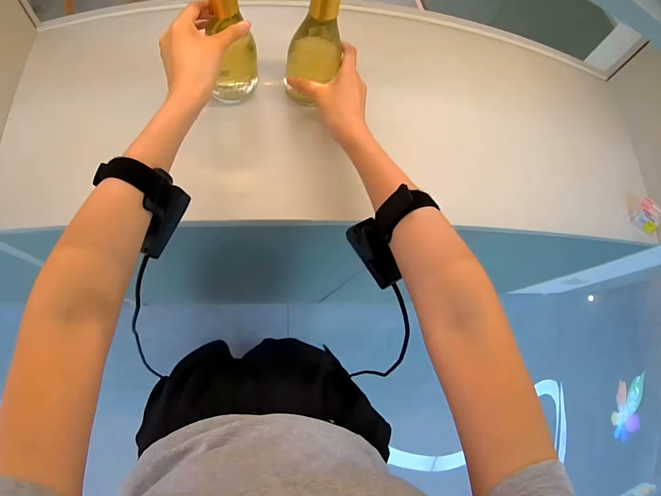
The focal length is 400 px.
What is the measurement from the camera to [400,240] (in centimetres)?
34.0

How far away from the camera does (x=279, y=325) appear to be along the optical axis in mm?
1317

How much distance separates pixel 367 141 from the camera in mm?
384

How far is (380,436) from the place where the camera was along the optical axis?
415 millimetres

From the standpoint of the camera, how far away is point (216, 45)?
1.113ft

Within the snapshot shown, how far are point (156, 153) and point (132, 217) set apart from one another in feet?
0.209

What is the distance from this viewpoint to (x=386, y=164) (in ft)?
1.212

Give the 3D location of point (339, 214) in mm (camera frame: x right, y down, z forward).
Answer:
(12, -41, 492)

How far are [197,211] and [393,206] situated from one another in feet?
0.778

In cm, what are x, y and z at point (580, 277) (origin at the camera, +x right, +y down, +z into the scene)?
(92.8, 8.1, 123.2)

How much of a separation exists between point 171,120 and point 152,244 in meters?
0.112

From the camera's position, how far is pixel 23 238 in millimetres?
398

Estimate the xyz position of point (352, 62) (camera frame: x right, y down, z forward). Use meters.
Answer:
(0.035, -0.218, 0.429)

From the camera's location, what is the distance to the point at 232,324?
1.286 metres

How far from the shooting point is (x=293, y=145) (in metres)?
0.489

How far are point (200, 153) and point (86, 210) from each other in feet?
0.783

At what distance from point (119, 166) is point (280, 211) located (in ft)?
0.740

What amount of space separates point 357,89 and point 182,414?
404 mm
